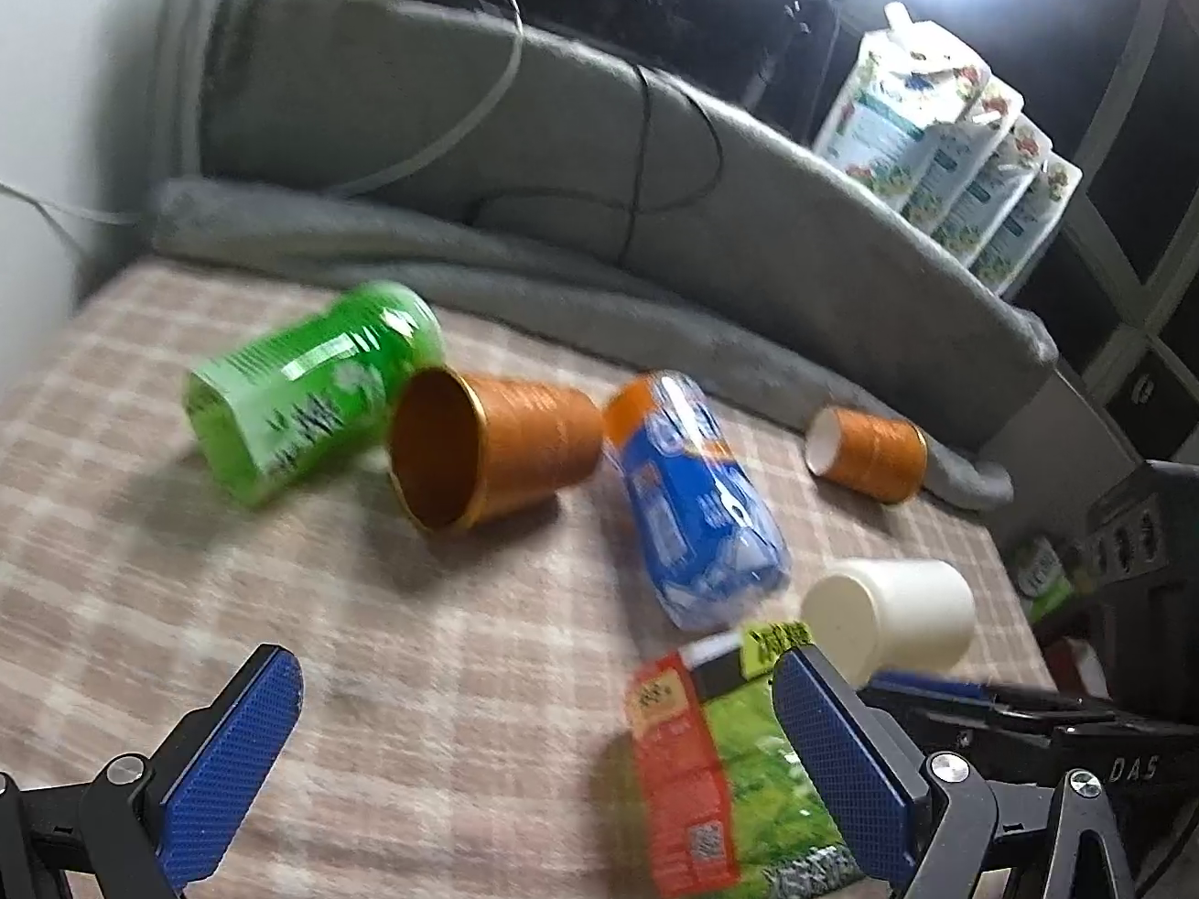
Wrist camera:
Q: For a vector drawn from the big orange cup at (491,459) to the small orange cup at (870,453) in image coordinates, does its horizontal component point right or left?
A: right
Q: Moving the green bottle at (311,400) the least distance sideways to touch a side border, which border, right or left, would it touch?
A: left
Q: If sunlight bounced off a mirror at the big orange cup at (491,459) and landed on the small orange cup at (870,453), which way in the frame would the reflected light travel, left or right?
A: right
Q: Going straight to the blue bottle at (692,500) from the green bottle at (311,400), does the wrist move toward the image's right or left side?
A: right
